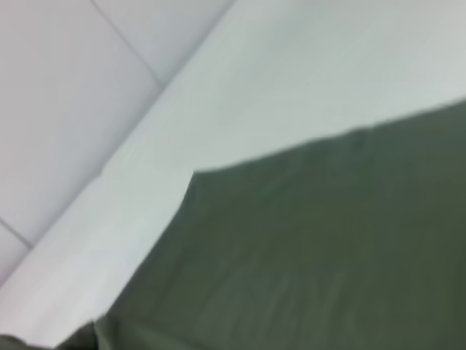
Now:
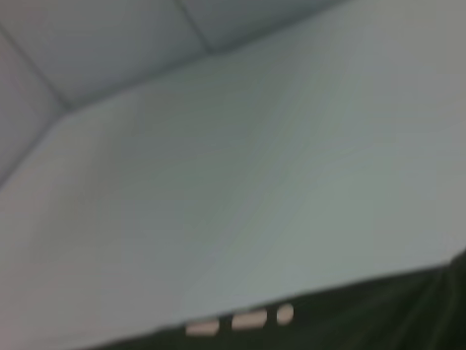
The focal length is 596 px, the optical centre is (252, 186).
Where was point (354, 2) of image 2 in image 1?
out of view
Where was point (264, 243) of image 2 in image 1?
[458, 50]
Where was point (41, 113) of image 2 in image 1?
out of view
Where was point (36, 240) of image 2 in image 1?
[240, 75]
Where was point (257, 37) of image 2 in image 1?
out of view
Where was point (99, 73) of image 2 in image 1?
out of view
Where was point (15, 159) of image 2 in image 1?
[216, 17]
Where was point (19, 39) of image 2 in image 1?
out of view
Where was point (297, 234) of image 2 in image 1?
out of view
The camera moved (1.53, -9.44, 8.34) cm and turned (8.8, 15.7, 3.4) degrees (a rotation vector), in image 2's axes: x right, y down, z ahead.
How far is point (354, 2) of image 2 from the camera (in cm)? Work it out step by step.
In image 1: out of view, so can't triangulate
Depth ≈ 85.8 cm
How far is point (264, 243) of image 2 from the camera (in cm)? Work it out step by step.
In image 1: (458, 50)
Lens distortion: small
Without the rotation = (458, 50) rotated by (-8.8, -15.7, -3.4) degrees = (279, 142)
Disparity in y = 142 - 243 = -101 px
Pixels from centre = 142 - 186 = -44 px
Depth = (focal length * move down - pixels from centre * move ahead) / disparity = (596 * (-9.44) - (-44) * 8.34) / (-101) = (-5626.24 - (-366.96)) / (-101) = -5259.28 / (-101) = 52.1 cm
